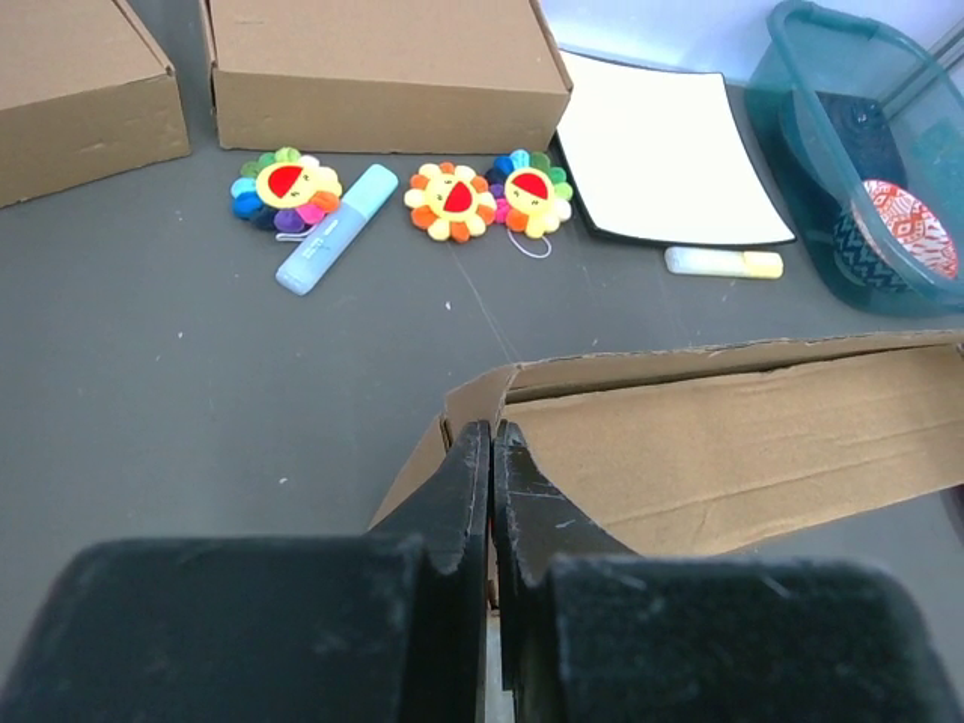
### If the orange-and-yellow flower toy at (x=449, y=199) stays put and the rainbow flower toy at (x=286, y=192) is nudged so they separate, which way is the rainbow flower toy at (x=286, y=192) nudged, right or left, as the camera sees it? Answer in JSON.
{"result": "left"}

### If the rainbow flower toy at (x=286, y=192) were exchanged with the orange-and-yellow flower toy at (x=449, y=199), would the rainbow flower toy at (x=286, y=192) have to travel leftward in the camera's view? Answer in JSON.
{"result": "no"}

